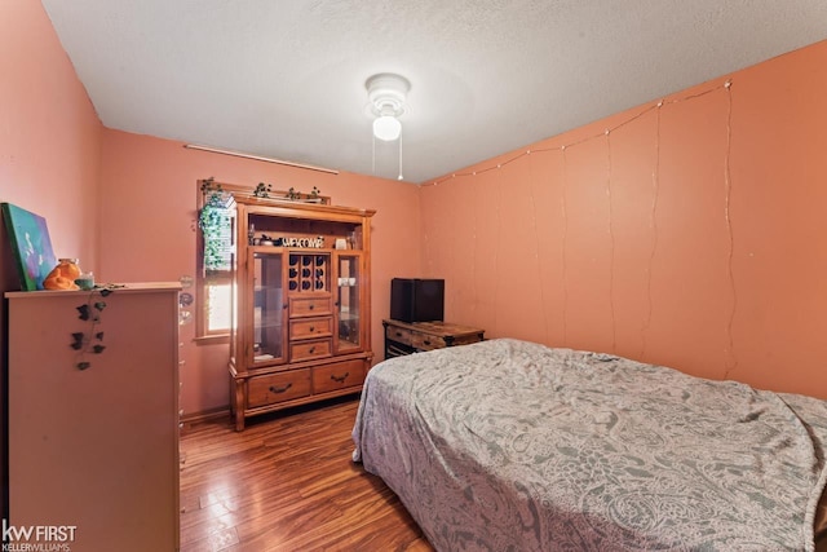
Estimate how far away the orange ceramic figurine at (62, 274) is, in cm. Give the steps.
Opposite edges: (47, 275), (80, 275)
Physical span ~ 11.9 cm
Apparent span = 80 - 47 = 33 px
Focal length ~ 320 px
Depth = focal length * physical span / apparent span = 320 * 11.9 / 33 = 115.4 cm
